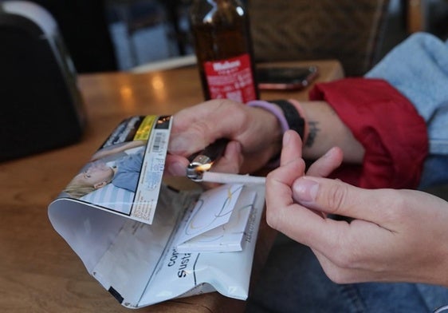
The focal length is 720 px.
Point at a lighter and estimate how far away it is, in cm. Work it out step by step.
Position in the image: (205, 159)
Edges: (188, 177), (225, 139)
Apparent size = sqrt((225 - 188)**2 + (177 - 139)**2) = 53 px
Real size ~ 4.5 cm
Distance from the camera = focal length * real size / apparent size = 720 * 4.5 / 53 = 61.1 cm
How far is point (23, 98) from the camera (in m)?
0.750
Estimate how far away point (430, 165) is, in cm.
69.9
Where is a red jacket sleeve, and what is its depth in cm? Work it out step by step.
Position in the image: (379, 132)
Edges: (345, 79), (414, 188)
Apparent size = sqrt((414 - 345)**2 + (188 - 79)**2) = 129 px
Real size ~ 12.3 cm
Distance from the camera = focal length * real size / apparent size = 720 * 12.3 / 129 = 68.7 cm
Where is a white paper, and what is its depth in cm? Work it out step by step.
Position in the image: (222, 231)
Edges: (179, 251), (255, 196)
Apparent size = sqrt((255 - 179)**2 + (251 - 196)**2) = 94 px
Real size ~ 7.3 cm
Distance from the camera = focal length * real size / apparent size = 720 * 7.3 / 94 = 55.9 cm
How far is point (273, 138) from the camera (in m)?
0.699
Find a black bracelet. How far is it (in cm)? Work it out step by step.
Position in the image: (291, 116)
Edges: (279, 100), (304, 139)
Apparent size = sqrt((304 - 279)**2 + (139 - 100)**2) = 46 px
Real size ~ 4.6 cm
Distance from the camera = focal length * real size / apparent size = 720 * 4.6 / 46 = 72.0 cm
